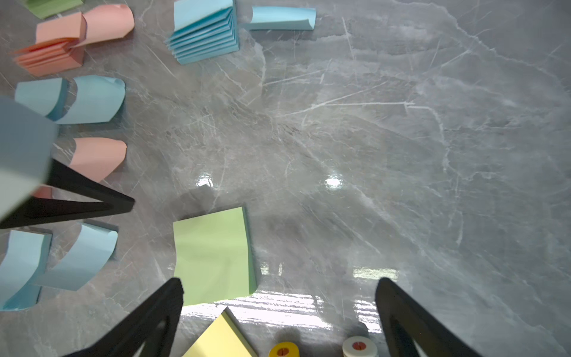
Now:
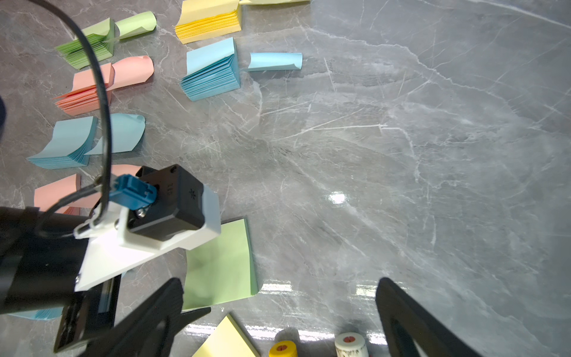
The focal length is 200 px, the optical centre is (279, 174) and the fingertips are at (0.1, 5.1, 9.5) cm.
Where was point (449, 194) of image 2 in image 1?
[481, 188]
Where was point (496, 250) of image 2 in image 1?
[530, 254]
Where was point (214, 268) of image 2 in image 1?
[207, 261]
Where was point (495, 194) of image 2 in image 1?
[535, 190]
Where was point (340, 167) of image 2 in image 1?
[356, 150]
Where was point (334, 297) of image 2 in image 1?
[342, 298]
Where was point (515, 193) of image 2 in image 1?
[559, 190]
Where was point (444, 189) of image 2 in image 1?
[476, 182]
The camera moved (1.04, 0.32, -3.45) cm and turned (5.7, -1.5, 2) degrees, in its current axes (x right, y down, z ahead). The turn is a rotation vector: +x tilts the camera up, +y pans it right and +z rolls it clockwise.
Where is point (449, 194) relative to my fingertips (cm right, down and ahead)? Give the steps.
Same point in image 1: (481, 188)
Lens distortion: small
Without the rotation = (481, 188) rotated by (-5.7, 1.5, -2) degrees = (495, 201)
Shift in x = 495 − 449 = 46 px
Pixels from centre = 495 − 279 = 216 px
Depth = (focal length × move right − pixels from centre × move ahead) / shift = (200 × 1.04 − 216 × (-3.45)) / 46 = (208 − (-745.2)) / 46 = 953.2 / 46 = 20.7 cm
Right of the camera = (x − centre x) × depth / focal length = (449 − 279) × 20.7 / 200 = 17.6 cm
Down from the camera = (y − centre y) × depth / focal length = (194 − 174) × 20.7 / 200 = 2.1 cm
From the fingertips = (right, down, depth) − fingertips = (17.6, 2.1, 20.7) − (0.1, 5.1, 9.5) = (17.5, -3.0, 11.2) cm
Between the fingers? no
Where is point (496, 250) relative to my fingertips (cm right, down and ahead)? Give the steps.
Same point in image 1: (530, 254)
Lens distortion: small
Without the rotation = (530, 254) rotated by (-5.7, 1.5, -2) degrees = (559, 272)
Shift in x = 559 − 496 = 63 px
Pixels from centre = 559 − 279 = 280 px
Depth = (focal length × move right − pixels from centre × move ahead) / shift = (200 × 1.04 − 280 × (-3.45)) / 63 = (208 − (-966)) / 63 = 1174 / 63 = 18.6 cm
Right of the camera ≈ 20.3 cm
Down from the camera ≈ 6.7 cm
From the fingertips = (right, down, depth) − fingertips = (20.3, 6.7, 18.6) − (0.1, 5.1, 9.5) = (20.2, 1.6, 9.1) cm
Between the fingers? no
